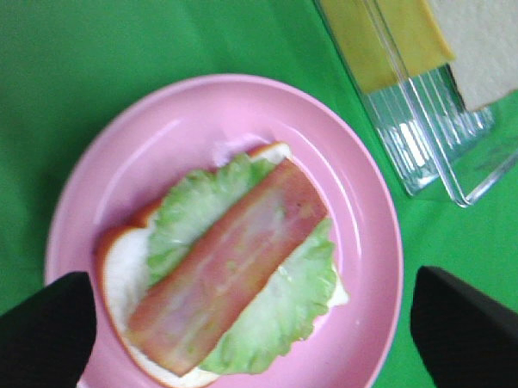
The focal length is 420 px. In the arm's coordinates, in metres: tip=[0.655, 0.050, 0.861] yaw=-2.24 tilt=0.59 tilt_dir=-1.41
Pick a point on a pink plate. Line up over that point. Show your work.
Pink plate: pixel (192, 124)
Where the gripper would land: (165, 260)
Gap right in the picture ≈ 0.017 m
Gap up in the picture ≈ 0.073 m
Picture right, in the arm's axes = (cos(yaw), sin(yaw)) = (cos(-2.24), sin(-2.24)) = (-0.620, -0.784)
Picture up, in the arm's axes = (-sin(yaw), cos(yaw)) = (0.784, -0.620)
Move = gap right × picture right + gap up × picture up = 0.017 × (-0.620, -0.784) + 0.073 × (0.784, -0.620) = (0.047, -0.059) m
Target = tip + move = (0.655, 0.050) + (0.047, -0.059) = (0.702, -0.009) m
Length of the move = √(0.047² + (-0.059)²) = 0.075 m
Lined up to begin with (within 0.02 m)? 0.075 ≥ 0.02, so no
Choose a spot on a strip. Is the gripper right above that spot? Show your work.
Strip: pixel (182, 316)
Where the gripper would land: (165, 260)
Gap right in the picture ≈ 0.008 m
Gap up in the picture ≈ -0.027 m
Picture right, in the arm's axes = (cos(yaw), sin(yaw)) = (cos(-2.24), sin(-2.24)) = (-0.620, -0.784)
Picture up, in the arm's axes = (-sin(yaw), cos(yaw)) = (0.784, -0.620)
Move = gap right × picture right + gap up × picture up = 0.008 × (-0.620, -0.784) + (-0.027) × (0.784, -0.620) = (-0.026, 0.010) m
Target = tip + move = (0.655, 0.050) + (-0.026, 0.010) = (0.629, 0.060) m
Length of the move = √((-0.026)² + 0.010²) = 0.028 m
Lined up (within 0.02 m)? 0.028 ≥ 0.02, so no
